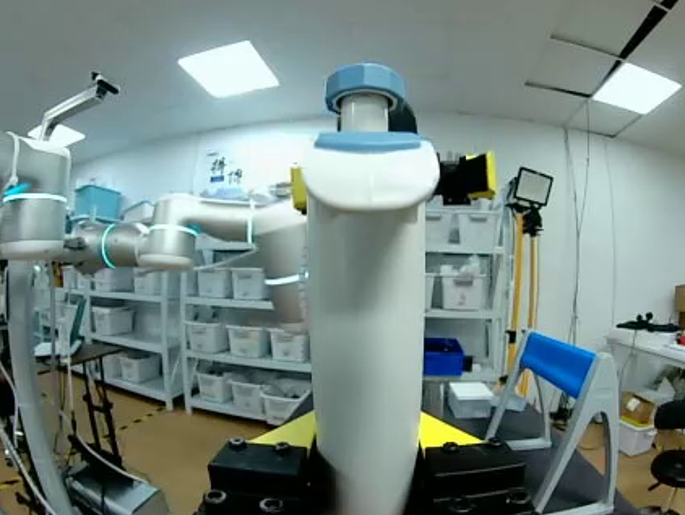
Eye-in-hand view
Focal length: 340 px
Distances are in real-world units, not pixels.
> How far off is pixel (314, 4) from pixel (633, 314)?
3.50 m
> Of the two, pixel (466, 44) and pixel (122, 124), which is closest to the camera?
pixel (466, 44)
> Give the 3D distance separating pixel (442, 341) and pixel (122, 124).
3.69 m
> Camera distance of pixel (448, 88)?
2.37 m
